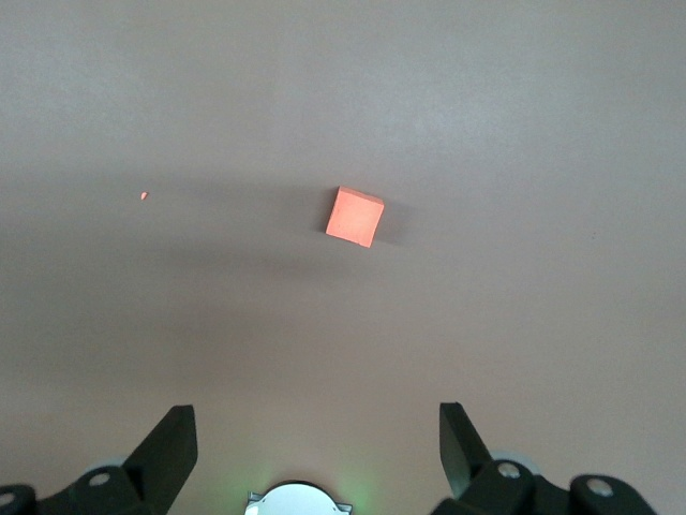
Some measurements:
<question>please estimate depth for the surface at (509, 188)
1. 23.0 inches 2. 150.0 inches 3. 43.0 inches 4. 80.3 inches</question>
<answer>1</answer>
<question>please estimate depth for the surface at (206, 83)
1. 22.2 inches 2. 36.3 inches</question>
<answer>1</answer>
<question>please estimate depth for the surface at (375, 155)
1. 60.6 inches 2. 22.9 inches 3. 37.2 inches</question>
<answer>2</answer>
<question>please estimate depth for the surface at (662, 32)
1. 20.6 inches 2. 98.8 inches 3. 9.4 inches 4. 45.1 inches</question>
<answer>1</answer>
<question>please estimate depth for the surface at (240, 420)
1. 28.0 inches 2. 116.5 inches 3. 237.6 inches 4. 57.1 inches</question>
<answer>1</answer>
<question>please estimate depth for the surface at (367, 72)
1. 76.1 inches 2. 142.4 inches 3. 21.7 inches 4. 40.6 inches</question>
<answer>3</answer>
